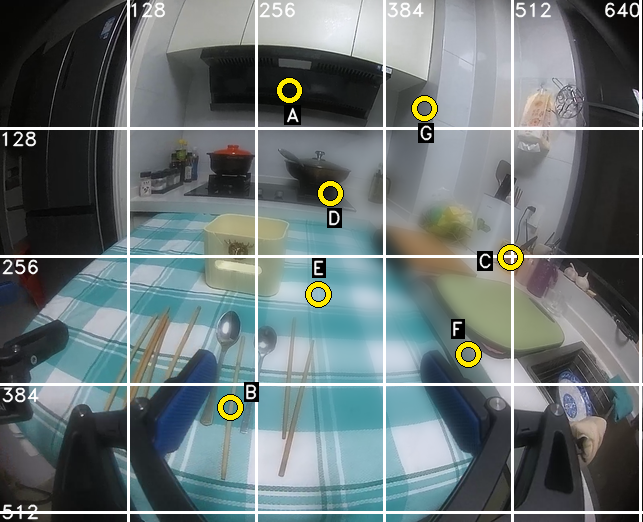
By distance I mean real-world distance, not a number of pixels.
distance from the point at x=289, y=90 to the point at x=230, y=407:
132 cm.
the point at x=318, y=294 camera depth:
53 cm.
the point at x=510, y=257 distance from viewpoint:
70 cm.
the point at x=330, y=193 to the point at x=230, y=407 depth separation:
84 cm.
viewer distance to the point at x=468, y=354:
34 cm.
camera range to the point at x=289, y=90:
98 cm.
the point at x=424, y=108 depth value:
87 cm.
